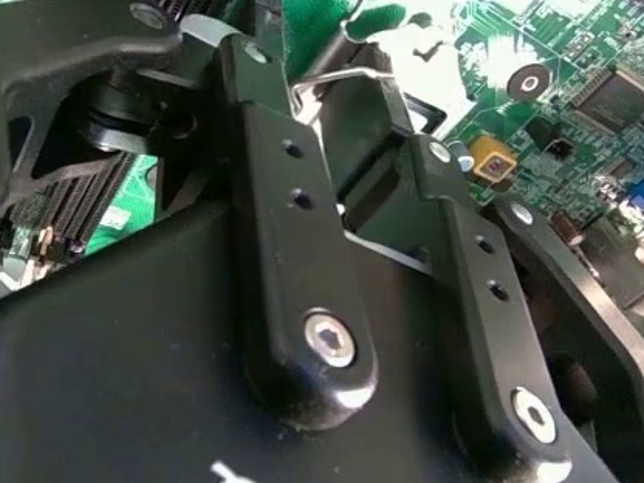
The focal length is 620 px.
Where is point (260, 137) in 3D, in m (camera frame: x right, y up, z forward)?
(-0.009, 0.016, 0.093)

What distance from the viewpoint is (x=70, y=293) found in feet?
0.210

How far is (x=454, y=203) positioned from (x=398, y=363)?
37 mm

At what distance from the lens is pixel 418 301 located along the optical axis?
3.73 inches

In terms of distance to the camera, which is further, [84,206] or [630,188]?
[630,188]

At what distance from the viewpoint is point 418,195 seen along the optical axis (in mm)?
115

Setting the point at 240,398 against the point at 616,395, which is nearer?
the point at 240,398

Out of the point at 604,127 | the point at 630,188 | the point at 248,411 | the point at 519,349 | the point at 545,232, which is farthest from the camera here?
the point at 630,188

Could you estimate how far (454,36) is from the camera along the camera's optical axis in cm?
16.2

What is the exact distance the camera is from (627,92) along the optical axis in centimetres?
18.5

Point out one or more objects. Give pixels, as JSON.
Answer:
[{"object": "bent wire", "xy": [335, 70]}]

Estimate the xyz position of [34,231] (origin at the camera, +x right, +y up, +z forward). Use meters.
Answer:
(-0.084, 0.003, 0.174)

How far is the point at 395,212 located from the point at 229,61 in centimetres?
4.2

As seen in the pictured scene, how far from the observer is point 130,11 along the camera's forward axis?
10.7cm

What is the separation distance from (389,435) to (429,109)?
0.117m

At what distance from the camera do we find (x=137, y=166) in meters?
0.171

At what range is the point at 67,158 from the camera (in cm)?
10.0

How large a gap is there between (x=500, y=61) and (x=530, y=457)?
0.126 m
